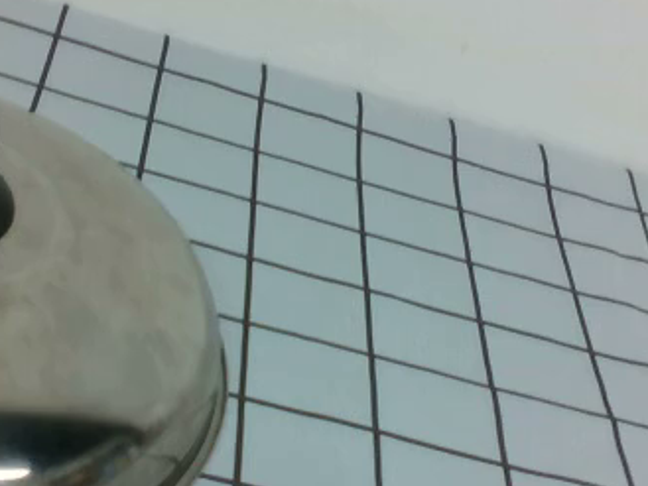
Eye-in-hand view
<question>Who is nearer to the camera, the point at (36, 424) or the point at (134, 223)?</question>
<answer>point at (36, 424)</answer>
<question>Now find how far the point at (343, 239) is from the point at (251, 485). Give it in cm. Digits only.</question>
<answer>15.6</answer>
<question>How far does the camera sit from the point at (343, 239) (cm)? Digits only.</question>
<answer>50.7</answer>
